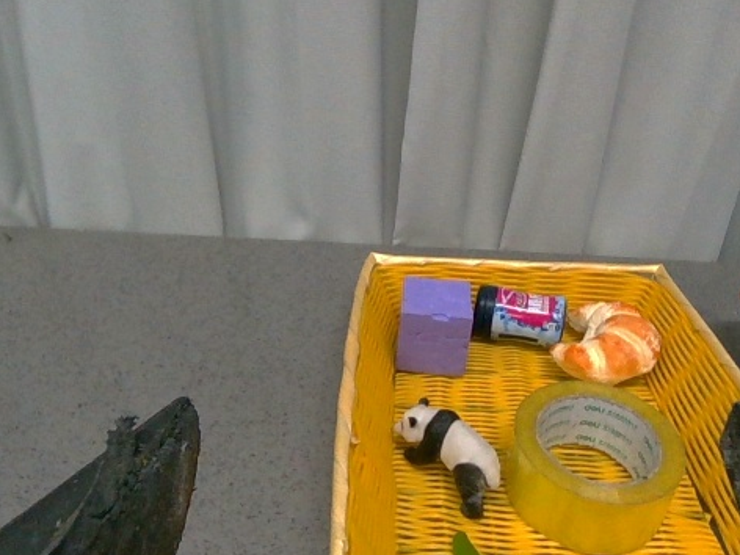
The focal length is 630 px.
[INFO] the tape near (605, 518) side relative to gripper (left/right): Right.
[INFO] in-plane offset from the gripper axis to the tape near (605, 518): Right by 5 in / down by 9 in.
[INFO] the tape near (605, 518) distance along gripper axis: 7 in.
